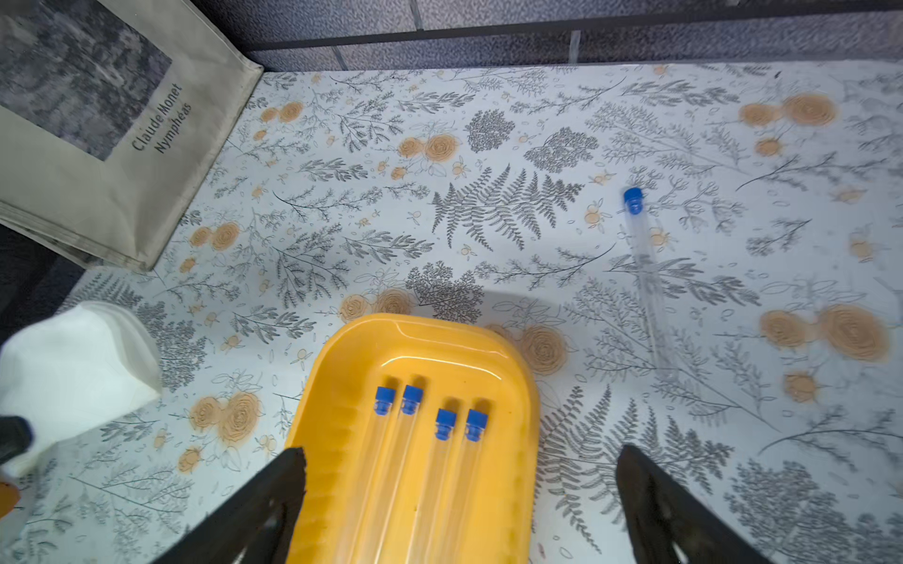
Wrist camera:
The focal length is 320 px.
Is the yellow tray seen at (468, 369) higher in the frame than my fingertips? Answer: yes
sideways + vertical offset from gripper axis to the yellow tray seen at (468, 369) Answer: right: 1 cm, down: 9 cm
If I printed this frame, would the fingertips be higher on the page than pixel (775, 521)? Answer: yes
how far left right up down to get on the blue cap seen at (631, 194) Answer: right: 16 cm, up: 3 cm
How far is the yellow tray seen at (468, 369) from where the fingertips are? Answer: 17 cm
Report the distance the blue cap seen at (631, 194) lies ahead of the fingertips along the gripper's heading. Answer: 23 cm
